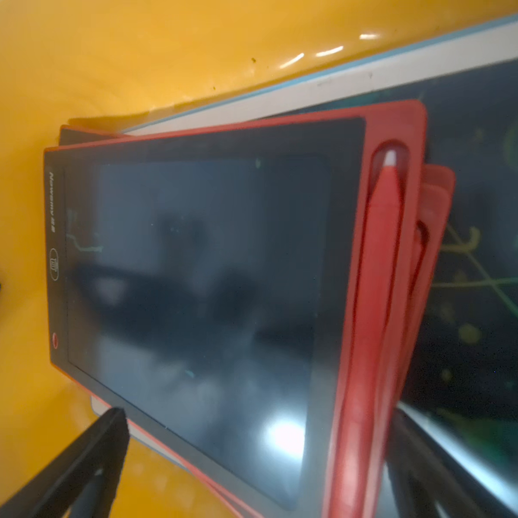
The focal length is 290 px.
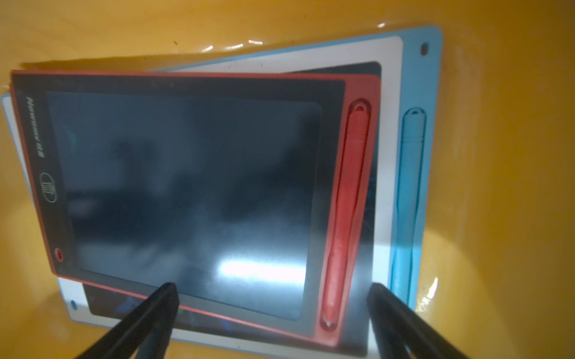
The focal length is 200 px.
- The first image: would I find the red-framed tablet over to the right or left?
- Right.
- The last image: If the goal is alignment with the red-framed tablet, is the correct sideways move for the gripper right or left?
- Left.
